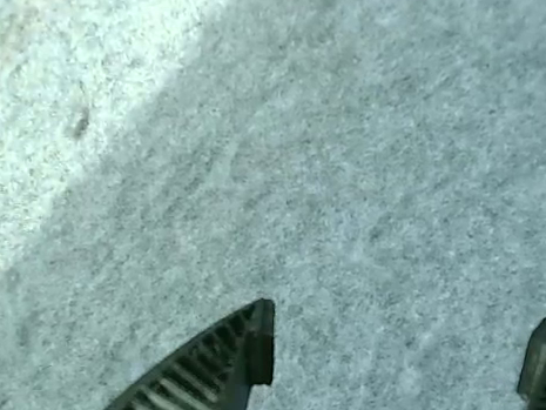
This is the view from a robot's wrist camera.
**Question:** Next: point <39, 83> or point <524, 55>, which is closer to the camera?
**Answer:** It's point <524, 55>.

**Question:** From where this photo was taken, how far away is point <142, 80>? Answer in cm.
**Answer:** About 20.5 cm from the camera.

**Question:** Can you tell me whether point <263, 95> or point <36, 46> is closer to the camera?
**Answer:** It looks like point <263, 95> is nearer.

**Question:** Estimate how far from the lens point <458, 227> is. Answer in cm.
**Answer:** Point <458, 227> sits about 16.9 cm away.

**Question:** So how far away from us is point <343, 103> in this picture? Answer in cm.
**Answer:** Estimated at 18.2 cm.

**Question:** Point <36, 46> to point <524, 55>, how far? Answer in cm.
**Answer:** Around 18.3 cm, point to point.

